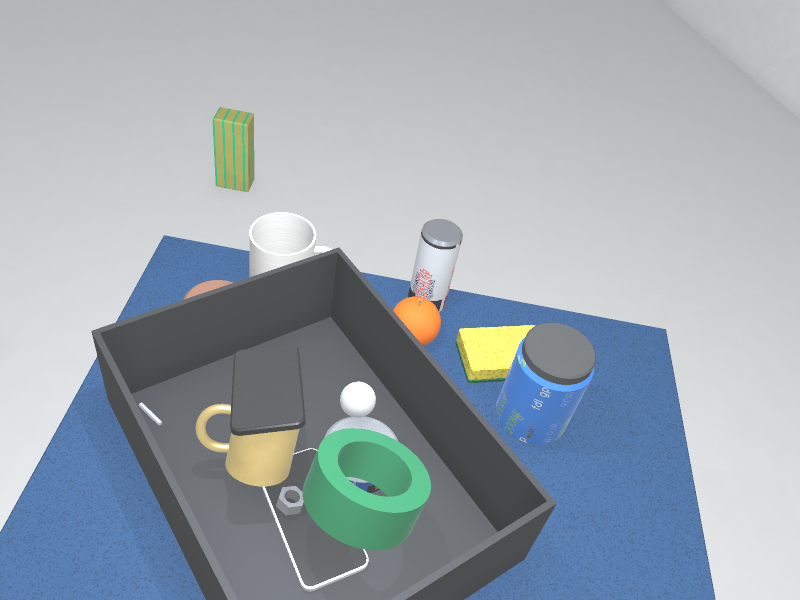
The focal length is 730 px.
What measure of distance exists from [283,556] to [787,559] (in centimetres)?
141.7

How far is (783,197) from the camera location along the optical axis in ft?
9.018

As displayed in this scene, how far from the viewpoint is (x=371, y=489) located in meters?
0.786

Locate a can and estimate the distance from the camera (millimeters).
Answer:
[435, 261], 936 millimeters

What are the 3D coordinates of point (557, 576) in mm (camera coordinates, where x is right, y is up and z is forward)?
(166, -291, 772)

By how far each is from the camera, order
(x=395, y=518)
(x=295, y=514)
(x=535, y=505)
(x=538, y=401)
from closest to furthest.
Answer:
1. (x=395, y=518)
2. (x=535, y=505)
3. (x=295, y=514)
4. (x=538, y=401)

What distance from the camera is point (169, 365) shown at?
85.8cm

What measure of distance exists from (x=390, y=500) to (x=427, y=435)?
0.192 metres

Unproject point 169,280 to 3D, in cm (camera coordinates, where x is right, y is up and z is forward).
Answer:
(-31.1, 2.6, 99.0)

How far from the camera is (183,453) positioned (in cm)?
80.9

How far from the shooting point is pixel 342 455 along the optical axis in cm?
72.8

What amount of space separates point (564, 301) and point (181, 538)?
64.98 inches

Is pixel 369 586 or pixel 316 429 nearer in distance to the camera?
pixel 369 586

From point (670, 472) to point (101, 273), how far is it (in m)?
1.625

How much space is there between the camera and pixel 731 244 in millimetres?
2498

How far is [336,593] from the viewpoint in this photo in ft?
2.378

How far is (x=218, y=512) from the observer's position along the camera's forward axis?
2.515 ft

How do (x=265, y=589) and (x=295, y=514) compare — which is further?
(x=295, y=514)

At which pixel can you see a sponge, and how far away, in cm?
(489, 351), 94.2 cm
